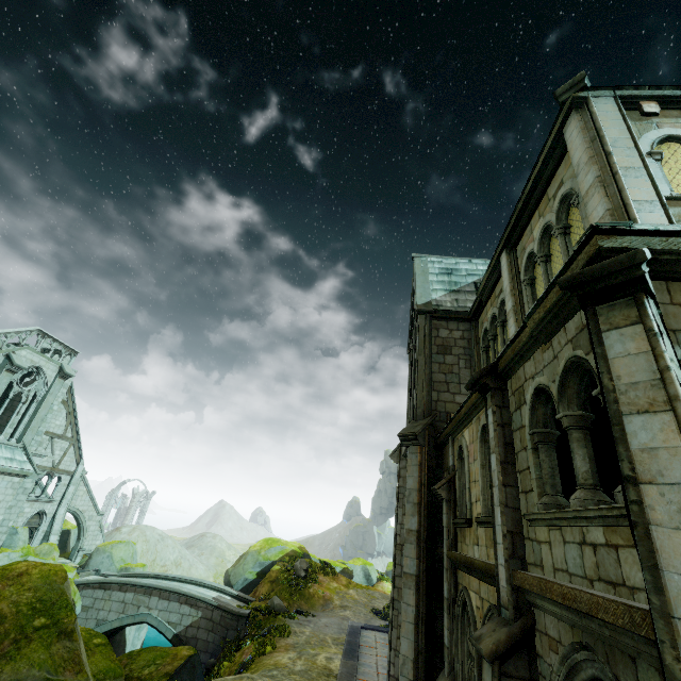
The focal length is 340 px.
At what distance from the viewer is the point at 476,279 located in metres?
17.4

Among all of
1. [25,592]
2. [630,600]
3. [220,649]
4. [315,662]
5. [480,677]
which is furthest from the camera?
[220,649]

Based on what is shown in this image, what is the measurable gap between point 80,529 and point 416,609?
3252 cm

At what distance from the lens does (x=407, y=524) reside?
1141 centimetres

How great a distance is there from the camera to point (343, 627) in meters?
20.0

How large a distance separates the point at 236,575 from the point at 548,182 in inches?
1231

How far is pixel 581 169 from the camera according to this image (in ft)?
22.3

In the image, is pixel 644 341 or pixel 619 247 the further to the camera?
pixel 619 247

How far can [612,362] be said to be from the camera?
3316 millimetres

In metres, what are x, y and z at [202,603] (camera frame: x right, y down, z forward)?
(-8.20, 15.67, 20.27)

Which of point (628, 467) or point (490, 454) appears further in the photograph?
point (490, 454)

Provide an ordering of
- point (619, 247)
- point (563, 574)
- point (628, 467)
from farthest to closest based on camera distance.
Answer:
point (563, 574) → point (619, 247) → point (628, 467)

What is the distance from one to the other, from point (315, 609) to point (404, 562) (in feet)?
53.8

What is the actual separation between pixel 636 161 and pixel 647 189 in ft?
2.53

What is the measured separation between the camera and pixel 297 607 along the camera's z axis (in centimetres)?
2209

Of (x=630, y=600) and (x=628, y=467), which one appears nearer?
(x=628, y=467)

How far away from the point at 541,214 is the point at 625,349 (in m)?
7.29

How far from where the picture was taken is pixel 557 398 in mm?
4785

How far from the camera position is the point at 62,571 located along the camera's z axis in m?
10.4

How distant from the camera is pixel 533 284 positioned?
31.8ft

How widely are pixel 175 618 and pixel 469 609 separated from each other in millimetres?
20521

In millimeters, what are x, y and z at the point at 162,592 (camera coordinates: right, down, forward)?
(-10829, 15289, 20688)

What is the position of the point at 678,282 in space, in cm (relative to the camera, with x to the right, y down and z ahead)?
(375, -64, 378)
